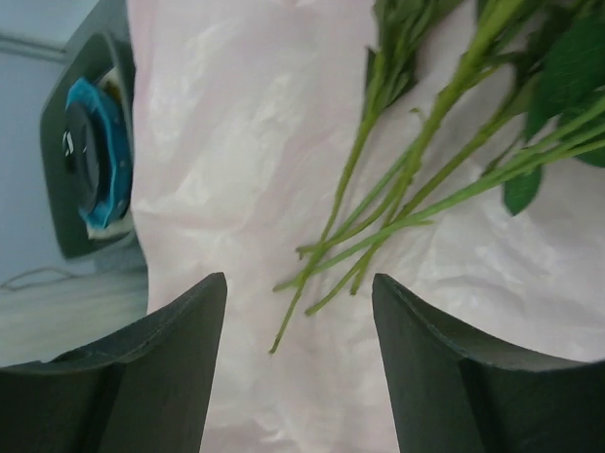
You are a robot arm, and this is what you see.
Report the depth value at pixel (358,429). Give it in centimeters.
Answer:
30.4 centimeters
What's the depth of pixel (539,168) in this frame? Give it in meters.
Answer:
0.172 meters
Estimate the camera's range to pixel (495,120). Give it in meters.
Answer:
0.194 meters
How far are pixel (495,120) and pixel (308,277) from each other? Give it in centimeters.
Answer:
18.8 centimeters
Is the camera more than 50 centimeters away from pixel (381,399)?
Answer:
nope
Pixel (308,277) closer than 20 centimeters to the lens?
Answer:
nope
